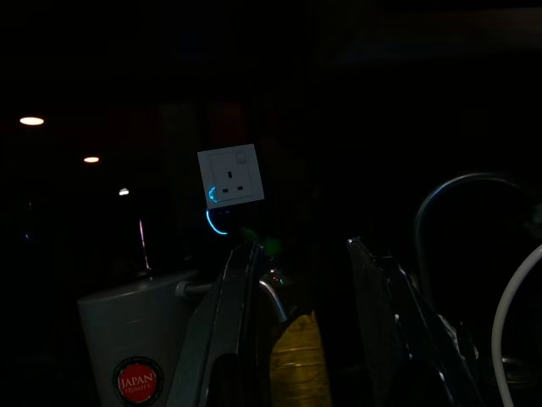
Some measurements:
Q: In this picture, how far from the camera is the white kettle seen at x=136, y=340?
A: about 32.9 centimetres
Q: Pixel x=230, y=328 is how far from the camera?
A: about 6.9 centimetres
Q: Tell me the distance from the viewpoint to pixel x=521, y=271.
A: about 39.0 centimetres
Q: Which would the camera see as farther away: pixel x=219, y=364 or pixel x=428, y=292?
A: pixel x=428, y=292
Q: How far are pixel x=521, y=271 and the white kettle seen at x=136, y=340 from each other?
A: about 42.6 centimetres
Q: Between pixel x=219, y=364 and pixel x=138, y=354, how far is it?
A: about 31.3 centimetres
Q: Pixel x=138, y=354 and pixel x=508, y=304: which of them is farther from the lens?
A: pixel x=508, y=304
